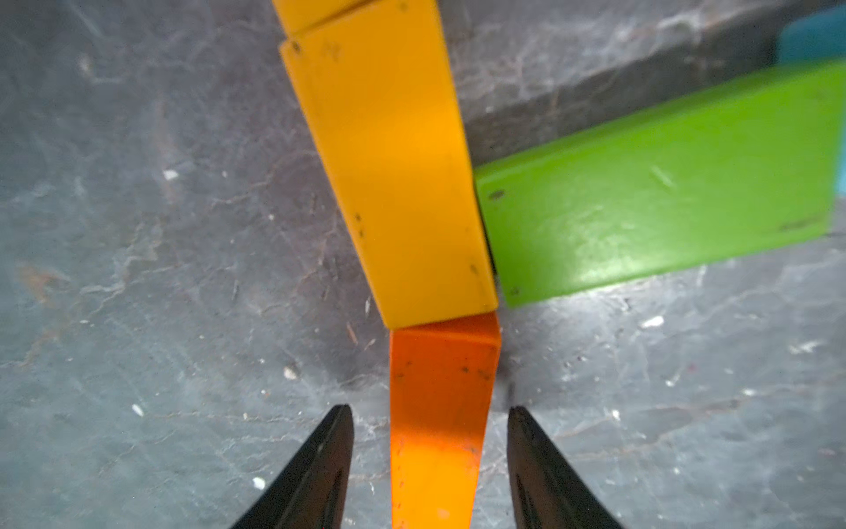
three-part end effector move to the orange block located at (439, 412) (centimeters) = 0.4 to the right, then 1.5 up, then 0.8 back
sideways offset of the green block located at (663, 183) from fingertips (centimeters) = 4.4 to the right
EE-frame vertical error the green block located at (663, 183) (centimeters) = 7.5 up
